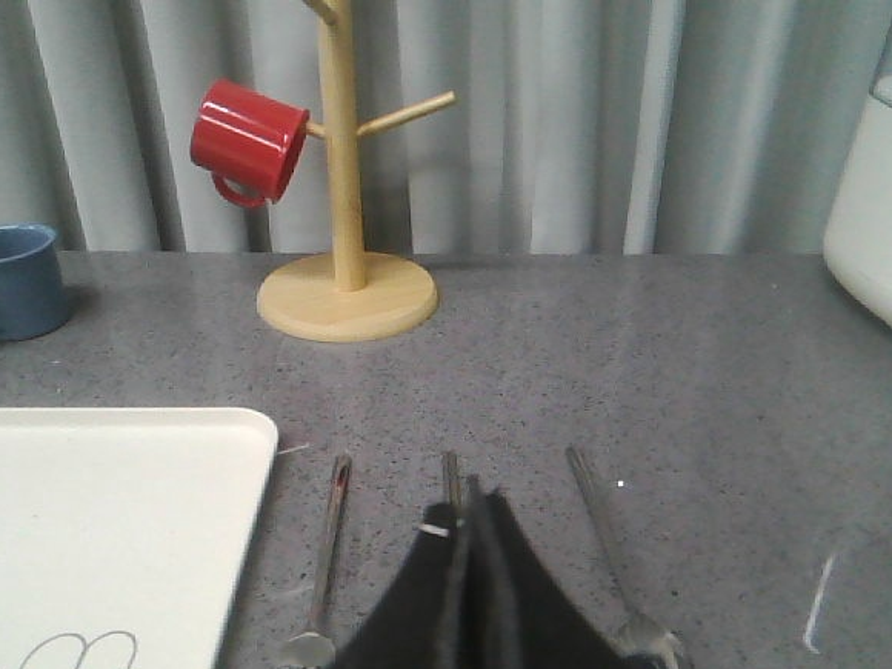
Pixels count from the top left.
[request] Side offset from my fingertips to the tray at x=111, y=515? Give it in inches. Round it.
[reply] left: 8 in
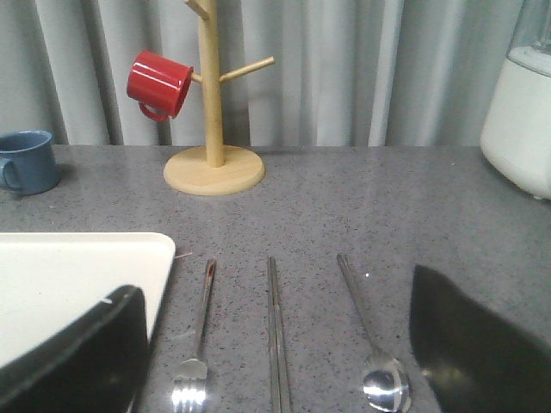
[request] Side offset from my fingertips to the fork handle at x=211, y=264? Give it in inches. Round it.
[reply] left: 3 in
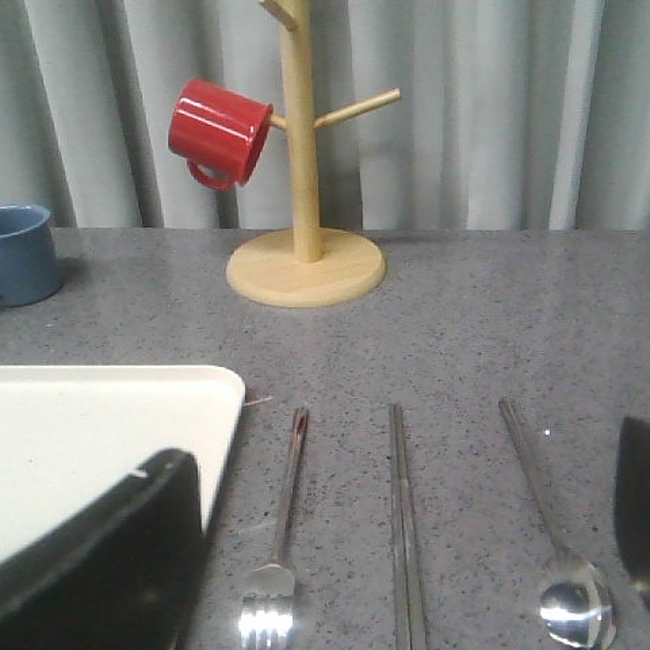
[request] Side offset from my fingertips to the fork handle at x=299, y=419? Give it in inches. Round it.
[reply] left: 3 in
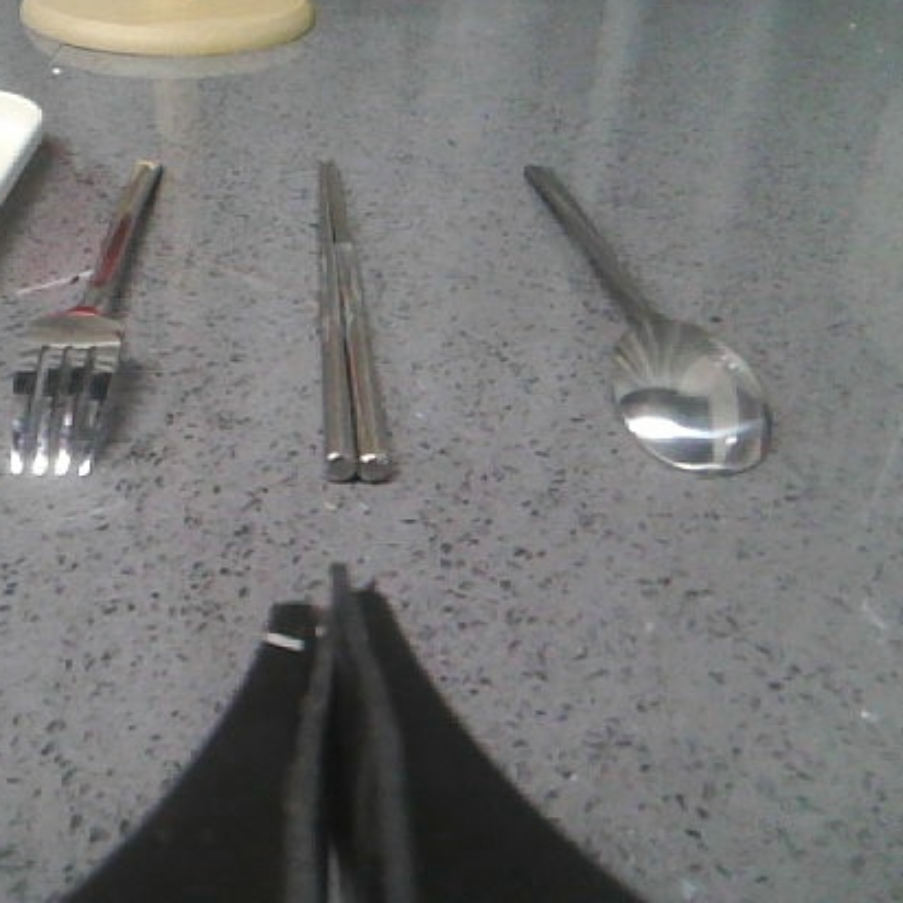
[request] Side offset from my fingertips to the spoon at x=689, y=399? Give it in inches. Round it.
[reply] right: 3 in
